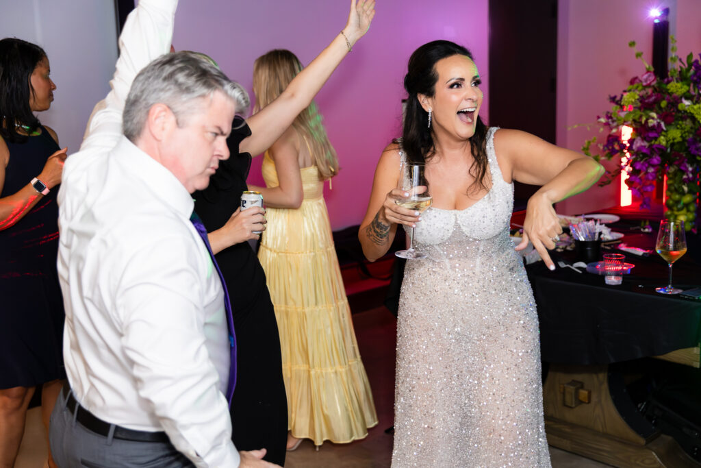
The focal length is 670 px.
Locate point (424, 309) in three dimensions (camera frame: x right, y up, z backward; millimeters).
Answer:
(248, -252, -2244)

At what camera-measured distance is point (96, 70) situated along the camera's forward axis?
3789 millimetres

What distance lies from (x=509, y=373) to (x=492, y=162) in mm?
688

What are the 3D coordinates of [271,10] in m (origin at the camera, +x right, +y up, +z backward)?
(-0.56, 1.58, -4.75)

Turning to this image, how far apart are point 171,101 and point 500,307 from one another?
1.38 m

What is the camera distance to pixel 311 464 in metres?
3.07

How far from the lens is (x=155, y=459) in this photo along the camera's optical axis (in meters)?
1.21

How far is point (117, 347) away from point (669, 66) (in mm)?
8868

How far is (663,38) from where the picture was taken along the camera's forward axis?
8359 millimetres

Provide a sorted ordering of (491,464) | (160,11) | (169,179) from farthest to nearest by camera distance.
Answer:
(491,464) > (160,11) > (169,179)

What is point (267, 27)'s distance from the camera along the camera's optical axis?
4727 mm

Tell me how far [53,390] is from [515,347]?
6.48 feet

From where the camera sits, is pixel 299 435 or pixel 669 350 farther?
pixel 299 435

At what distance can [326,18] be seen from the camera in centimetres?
515

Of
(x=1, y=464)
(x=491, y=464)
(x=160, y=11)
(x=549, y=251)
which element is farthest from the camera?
(x=549, y=251)

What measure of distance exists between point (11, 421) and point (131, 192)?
1999 millimetres

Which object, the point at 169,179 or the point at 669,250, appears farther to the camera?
the point at 669,250

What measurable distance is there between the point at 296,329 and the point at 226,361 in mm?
1941

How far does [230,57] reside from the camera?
14.8 feet

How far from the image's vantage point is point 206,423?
106 centimetres

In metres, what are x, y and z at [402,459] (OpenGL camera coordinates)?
(0.18, -0.77, -2.30)

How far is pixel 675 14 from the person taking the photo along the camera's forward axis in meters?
8.19

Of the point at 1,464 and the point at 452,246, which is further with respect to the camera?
the point at 1,464
